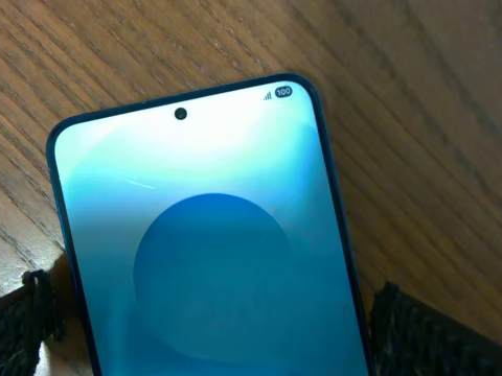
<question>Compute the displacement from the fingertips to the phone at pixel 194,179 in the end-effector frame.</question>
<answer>0.004 m left, then 0.034 m up, then 0.014 m forward.</answer>
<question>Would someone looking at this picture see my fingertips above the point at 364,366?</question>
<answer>Yes.</answer>
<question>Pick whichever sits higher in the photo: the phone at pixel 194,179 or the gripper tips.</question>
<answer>The phone at pixel 194,179.</answer>
